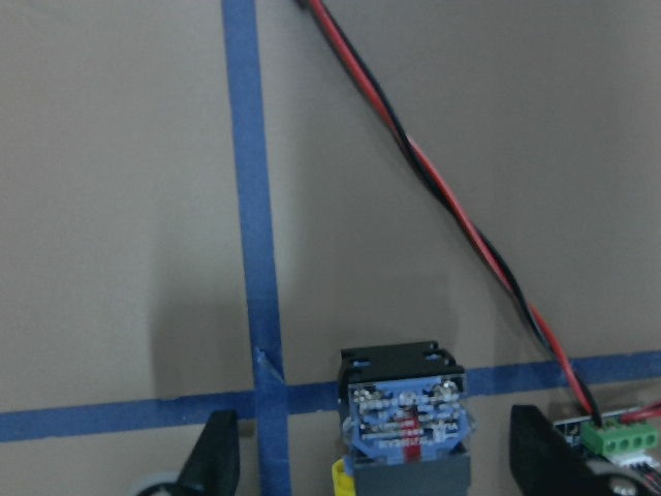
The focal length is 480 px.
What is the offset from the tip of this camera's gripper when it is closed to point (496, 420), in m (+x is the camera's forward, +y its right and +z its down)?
(0.004, 0.043, 0.001)

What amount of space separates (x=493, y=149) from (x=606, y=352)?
3.17 inches

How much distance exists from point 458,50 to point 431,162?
35 mm

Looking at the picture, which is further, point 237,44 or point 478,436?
point 478,436

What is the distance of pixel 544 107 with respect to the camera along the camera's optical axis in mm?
152

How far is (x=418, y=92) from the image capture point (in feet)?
0.488

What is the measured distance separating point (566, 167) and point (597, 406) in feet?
0.273

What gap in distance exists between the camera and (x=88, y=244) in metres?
0.148

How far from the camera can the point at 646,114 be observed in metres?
0.154

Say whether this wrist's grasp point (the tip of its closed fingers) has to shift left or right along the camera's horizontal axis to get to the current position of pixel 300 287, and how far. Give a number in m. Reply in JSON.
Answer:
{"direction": "left", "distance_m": 0.023}

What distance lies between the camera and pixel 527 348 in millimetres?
162

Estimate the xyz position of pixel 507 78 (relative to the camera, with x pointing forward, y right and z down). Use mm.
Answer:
(150, 55, -54)

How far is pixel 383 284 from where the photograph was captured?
0.156 meters

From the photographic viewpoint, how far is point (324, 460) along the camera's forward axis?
162mm

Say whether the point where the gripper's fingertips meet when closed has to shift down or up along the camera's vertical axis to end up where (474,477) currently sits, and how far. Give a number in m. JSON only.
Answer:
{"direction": "down", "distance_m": 0.022}

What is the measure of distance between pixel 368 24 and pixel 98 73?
8.2cm

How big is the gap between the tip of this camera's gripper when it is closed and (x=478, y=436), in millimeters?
38

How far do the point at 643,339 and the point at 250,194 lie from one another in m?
0.142

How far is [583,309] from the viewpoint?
161mm

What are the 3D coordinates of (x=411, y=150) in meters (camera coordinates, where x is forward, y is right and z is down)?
(0.149, 0.024, -0.031)

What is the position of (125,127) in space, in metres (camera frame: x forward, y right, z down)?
(0.144, -0.063, -0.037)

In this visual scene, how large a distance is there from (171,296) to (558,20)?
14.9 cm

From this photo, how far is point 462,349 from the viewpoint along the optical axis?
6.30 inches
